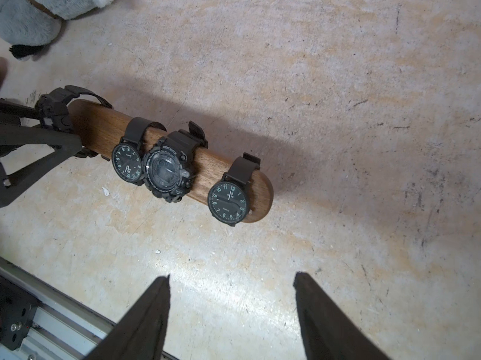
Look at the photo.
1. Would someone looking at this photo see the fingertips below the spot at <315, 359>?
no
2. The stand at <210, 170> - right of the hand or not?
no
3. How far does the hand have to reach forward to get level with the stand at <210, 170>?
12 cm
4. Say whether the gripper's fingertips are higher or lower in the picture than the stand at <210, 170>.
lower
